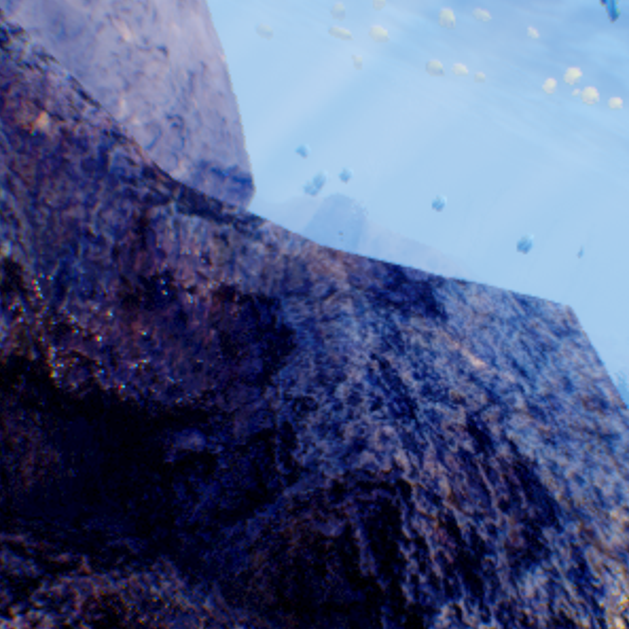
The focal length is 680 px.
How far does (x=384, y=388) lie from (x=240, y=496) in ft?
1.89

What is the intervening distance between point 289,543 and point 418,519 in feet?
1.26

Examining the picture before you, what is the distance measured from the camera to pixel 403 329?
2.58 m

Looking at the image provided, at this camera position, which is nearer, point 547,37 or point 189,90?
point 189,90

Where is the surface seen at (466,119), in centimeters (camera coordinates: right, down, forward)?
(1592, -1957, 6894)

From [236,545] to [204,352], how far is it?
32.8 inches

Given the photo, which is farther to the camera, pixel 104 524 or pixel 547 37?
pixel 547 37

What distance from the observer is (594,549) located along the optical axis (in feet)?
6.12

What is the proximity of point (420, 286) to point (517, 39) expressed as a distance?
30.5 meters

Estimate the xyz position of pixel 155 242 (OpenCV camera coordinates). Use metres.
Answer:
(-0.57, -0.26, 2.77)

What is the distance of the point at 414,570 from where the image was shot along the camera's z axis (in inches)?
69.8

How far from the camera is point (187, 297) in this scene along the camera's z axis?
272cm

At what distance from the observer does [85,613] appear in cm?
161

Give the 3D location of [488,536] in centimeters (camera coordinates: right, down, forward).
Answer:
(50, 65, 185)

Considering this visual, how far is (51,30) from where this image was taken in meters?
6.14

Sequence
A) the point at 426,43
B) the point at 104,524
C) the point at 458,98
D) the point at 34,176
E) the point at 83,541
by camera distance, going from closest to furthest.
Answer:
1. the point at 83,541
2. the point at 104,524
3. the point at 34,176
4. the point at 426,43
5. the point at 458,98

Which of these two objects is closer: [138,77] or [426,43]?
[138,77]

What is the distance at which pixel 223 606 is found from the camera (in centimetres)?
182

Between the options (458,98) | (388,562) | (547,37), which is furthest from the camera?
(458,98)

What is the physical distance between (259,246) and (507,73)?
127 feet

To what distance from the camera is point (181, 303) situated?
2698 mm

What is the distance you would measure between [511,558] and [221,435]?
105cm

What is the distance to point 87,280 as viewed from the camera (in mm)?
2598
